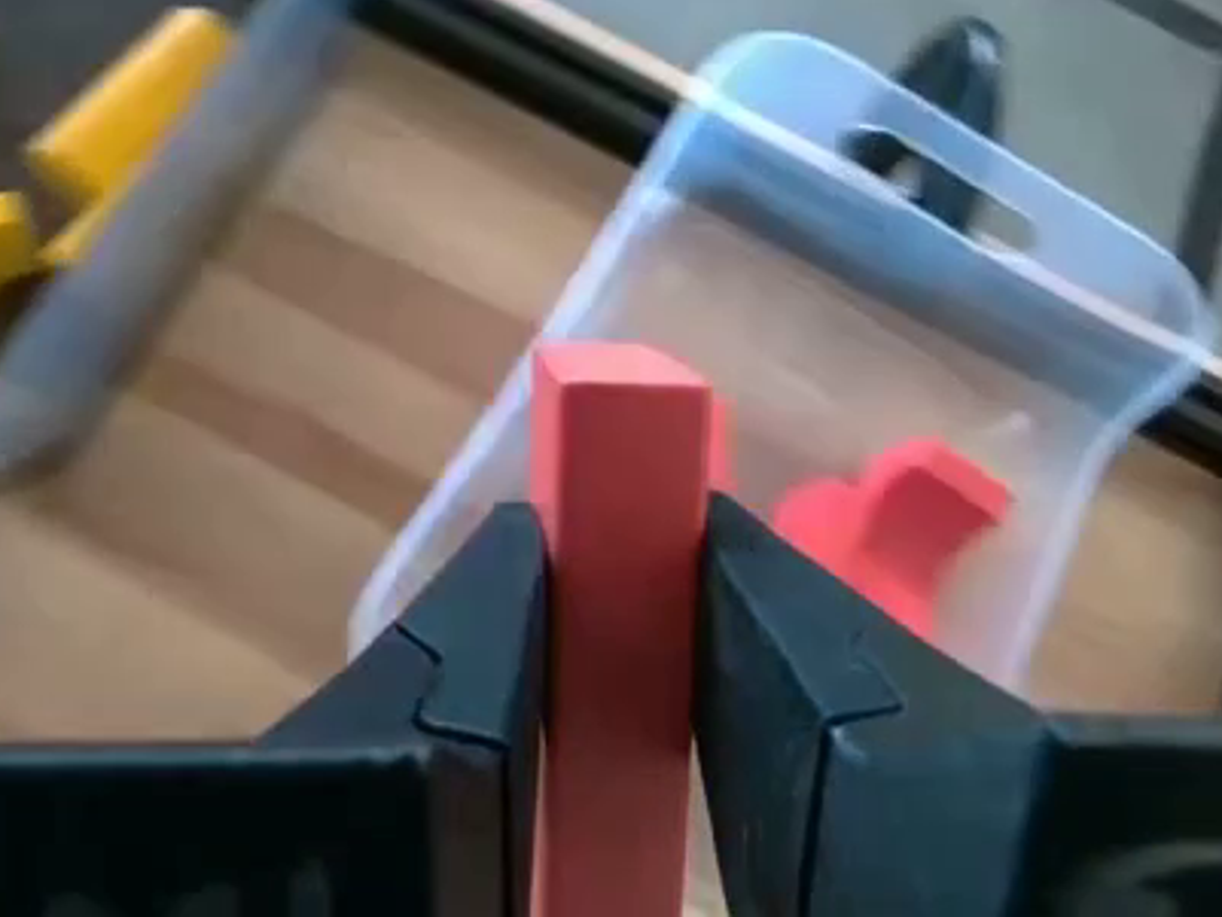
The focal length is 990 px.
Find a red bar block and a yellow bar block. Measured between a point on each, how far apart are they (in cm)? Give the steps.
Red bar block: pixel (620, 418), depth ≈ 8.6 cm
Yellow bar block: pixel (89, 150), depth ≈ 26.2 cm
Gap in the image plane ≈ 13.7 cm
Depth gap = 26.2 - 8.6 = 17.6 cm
Total distance = √(gap in the image plane² + depth gap²) = √(13.7² + 17.6²) = 22.3 cm
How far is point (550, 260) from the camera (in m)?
0.308
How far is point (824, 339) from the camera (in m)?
0.312
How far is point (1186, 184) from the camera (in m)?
1.285
